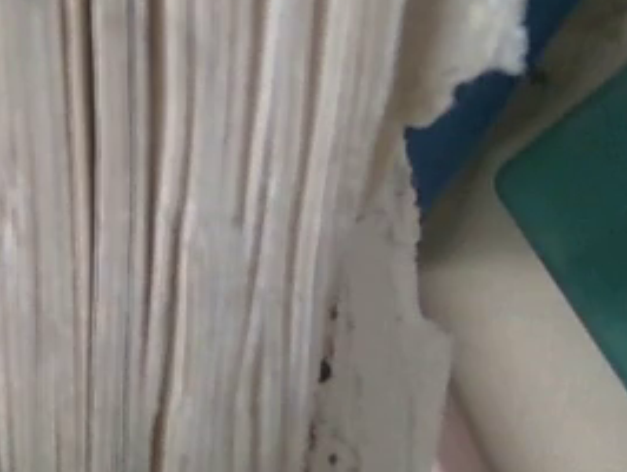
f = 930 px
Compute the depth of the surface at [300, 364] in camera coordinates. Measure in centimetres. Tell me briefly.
The z-distance from the camera to the surface at [300, 364] is 5.7 centimetres.
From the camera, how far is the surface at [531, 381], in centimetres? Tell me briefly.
Seen from the camera, the surface at [531, 381] lies at a depth of 27.8 centimetres.
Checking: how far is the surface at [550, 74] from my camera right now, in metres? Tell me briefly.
From where the picture was taken, the surface at [550, 74] is about 0.291 metres away.
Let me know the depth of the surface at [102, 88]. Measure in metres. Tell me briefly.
From where the picture was taken, the surface at [102, 88] is about 0.052 metres away.
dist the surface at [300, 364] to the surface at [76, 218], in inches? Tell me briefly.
The surface at [300, 364] and the surface at [76, 218] sit about 0.6 inches from each other.
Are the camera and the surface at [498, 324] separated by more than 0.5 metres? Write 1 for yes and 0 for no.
0
